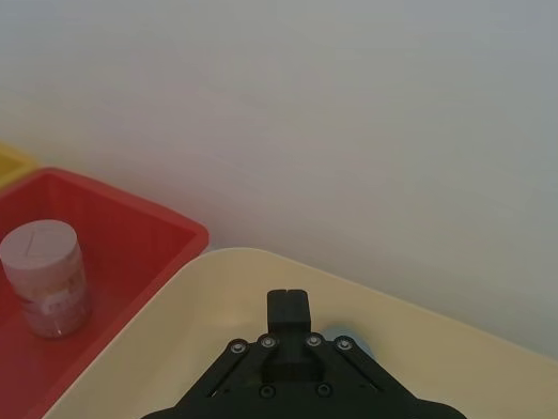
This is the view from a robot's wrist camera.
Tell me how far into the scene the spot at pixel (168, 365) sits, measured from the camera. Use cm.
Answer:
29.8 centimetres
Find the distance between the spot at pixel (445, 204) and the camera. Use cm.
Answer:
31.3 centimetres
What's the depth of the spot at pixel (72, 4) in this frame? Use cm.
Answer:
34.1 centimetres
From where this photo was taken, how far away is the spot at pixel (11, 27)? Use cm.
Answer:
37.4 centimetres
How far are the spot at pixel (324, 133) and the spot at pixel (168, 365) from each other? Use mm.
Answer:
205 millimetres
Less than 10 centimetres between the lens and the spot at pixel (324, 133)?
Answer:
no
